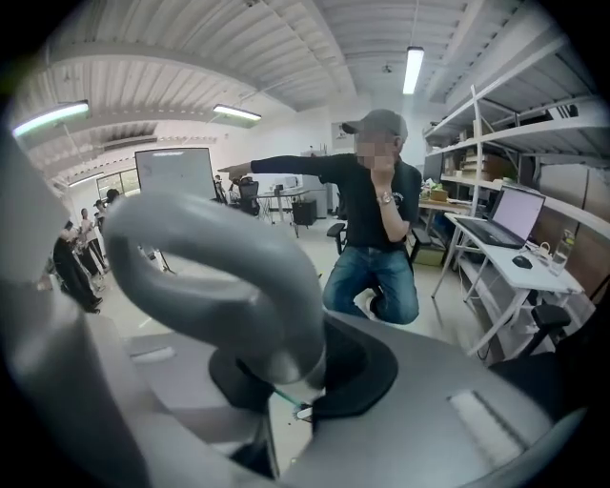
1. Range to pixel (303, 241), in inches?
Approximately 91.0 in.
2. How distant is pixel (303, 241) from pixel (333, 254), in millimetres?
Approximately 605 mm.
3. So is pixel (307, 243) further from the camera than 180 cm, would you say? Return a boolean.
True
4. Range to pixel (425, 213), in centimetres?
Approximately 245.8 cm.
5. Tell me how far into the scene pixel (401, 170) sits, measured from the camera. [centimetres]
Approximately 55.5 cm.
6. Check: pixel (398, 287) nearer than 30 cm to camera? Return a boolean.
False
